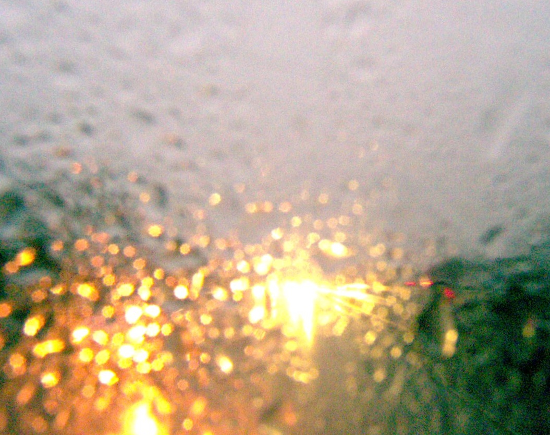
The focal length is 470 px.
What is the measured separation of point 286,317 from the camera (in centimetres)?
111

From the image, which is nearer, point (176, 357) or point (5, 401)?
point (5, 401)

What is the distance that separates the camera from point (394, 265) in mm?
3427

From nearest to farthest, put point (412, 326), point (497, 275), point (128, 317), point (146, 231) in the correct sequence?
point (128, 317), point (412, 326), point (146, 231), point (497, 275)

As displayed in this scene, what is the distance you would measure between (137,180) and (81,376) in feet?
120

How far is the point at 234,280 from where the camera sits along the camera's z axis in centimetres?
7417

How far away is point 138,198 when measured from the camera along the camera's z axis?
41.6 m

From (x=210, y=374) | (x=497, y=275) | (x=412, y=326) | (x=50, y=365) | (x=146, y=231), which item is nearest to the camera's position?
(x=210, y=374)

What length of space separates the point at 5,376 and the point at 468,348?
8986 millimetres

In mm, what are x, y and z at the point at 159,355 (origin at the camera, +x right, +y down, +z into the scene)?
(-2261, 2697, 9050)

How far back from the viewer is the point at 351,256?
350cm

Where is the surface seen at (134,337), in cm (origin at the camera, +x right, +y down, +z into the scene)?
(-263, 226, 875)

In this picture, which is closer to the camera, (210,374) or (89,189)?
(210,374)

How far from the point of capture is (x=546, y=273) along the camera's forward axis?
40555 millimetres

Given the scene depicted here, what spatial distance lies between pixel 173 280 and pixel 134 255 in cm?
1343

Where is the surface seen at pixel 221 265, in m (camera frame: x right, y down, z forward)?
(-8.31, 7.74, 74.67)

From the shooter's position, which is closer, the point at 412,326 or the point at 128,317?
the point at 128,317

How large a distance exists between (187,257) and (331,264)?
1981cm

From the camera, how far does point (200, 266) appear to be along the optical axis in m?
64.0

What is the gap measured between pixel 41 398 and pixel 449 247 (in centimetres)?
6852

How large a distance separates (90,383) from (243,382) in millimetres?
2930

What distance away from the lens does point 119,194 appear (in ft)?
116

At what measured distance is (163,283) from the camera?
56.7m
